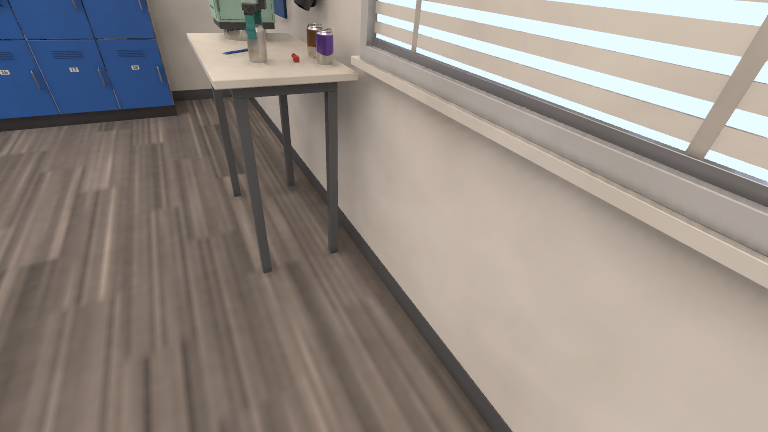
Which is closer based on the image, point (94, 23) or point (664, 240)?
point (664, 240)

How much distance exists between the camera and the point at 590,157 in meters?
0.61

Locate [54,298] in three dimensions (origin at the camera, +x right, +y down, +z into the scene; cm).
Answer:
(-137.3, 34.4, 146.7)

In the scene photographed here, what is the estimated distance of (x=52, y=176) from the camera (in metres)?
2.23

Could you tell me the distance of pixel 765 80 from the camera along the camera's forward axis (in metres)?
0.44

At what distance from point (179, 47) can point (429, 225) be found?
11.075ft

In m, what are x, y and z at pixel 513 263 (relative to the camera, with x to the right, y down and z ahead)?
(0.332, 0.122, 0.903)

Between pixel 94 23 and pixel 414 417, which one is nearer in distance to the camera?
pixel 414 417

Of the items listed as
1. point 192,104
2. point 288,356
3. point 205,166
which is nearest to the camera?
point 288,356

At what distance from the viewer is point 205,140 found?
2.83 m

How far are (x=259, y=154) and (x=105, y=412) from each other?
1915mm

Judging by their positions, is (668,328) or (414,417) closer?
(668,328)

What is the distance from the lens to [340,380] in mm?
1263

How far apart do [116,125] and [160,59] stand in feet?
2.18

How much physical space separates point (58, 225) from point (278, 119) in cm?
152.6

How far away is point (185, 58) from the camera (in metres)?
3.38

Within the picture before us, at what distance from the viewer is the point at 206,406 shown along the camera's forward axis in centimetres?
115.8

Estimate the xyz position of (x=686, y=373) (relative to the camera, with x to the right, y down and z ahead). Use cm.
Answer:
(51.9, 27.0, 60.4)

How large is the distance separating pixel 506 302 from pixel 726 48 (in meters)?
0.69

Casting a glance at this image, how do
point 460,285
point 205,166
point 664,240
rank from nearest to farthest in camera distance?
1. point 664,240
2. point 460,285
3. point 205,166

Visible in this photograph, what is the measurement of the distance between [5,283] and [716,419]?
2.37 metres

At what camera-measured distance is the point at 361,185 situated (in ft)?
5.40

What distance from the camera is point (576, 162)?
0.64 m
